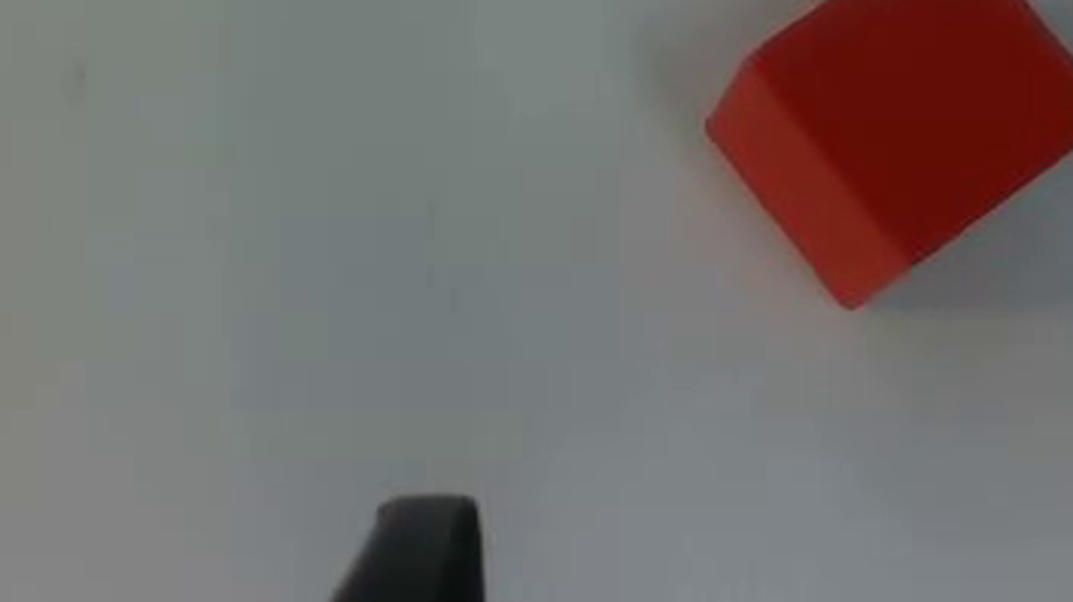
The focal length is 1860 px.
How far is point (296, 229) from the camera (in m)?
0.37
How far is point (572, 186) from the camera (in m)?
0.37
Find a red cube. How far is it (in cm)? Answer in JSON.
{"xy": [892, 117], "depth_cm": 33.3}
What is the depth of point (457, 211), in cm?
37.0
